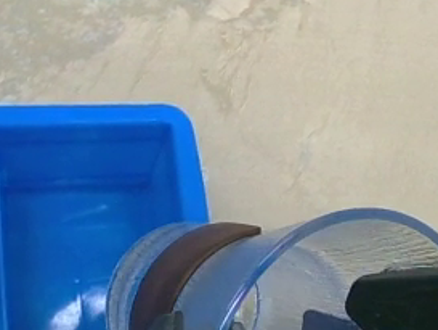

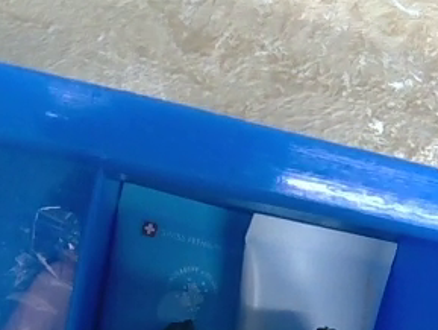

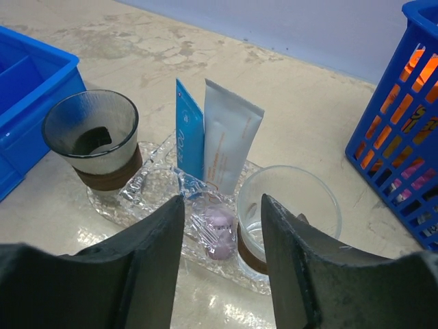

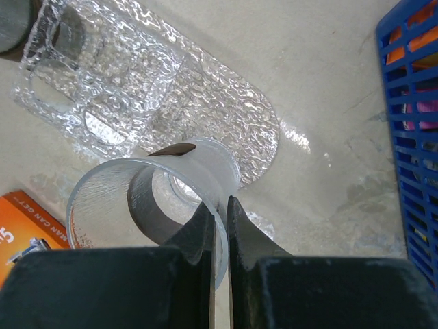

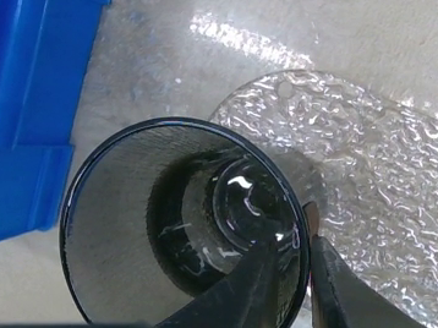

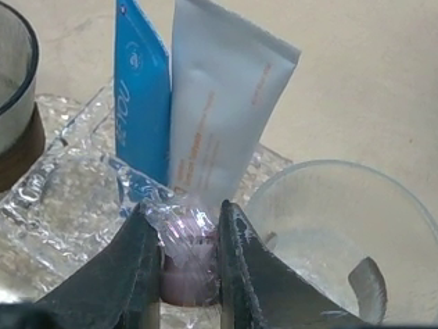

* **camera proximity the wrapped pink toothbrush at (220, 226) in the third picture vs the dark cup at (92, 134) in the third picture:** The wrapped pink toothbrush.
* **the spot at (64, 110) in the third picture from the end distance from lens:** 21.9cm.
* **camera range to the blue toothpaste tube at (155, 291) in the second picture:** 15.0cm.
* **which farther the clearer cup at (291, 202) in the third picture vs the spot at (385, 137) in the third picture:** The spot at (385, 137) in the third picture.
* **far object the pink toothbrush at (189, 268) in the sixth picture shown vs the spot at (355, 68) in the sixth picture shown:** The spot at (355, 68) in the sixth picture shown.
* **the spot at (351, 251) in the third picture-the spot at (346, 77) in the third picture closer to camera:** The spot at (351, 251) in the third picture.
